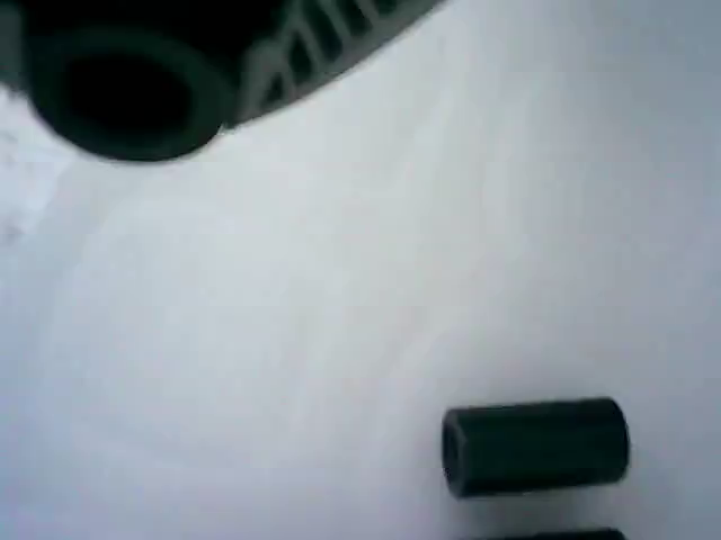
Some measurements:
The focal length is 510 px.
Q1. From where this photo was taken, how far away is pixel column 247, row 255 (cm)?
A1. about 24.5cm

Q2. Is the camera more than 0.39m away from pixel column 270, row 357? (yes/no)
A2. no

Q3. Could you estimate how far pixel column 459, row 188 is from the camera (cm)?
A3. about 24.4cm

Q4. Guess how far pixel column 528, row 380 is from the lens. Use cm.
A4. about 25.9cm

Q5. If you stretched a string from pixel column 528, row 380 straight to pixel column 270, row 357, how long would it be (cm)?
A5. about 13.1cm

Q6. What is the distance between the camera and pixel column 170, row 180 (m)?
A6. about 0.238m

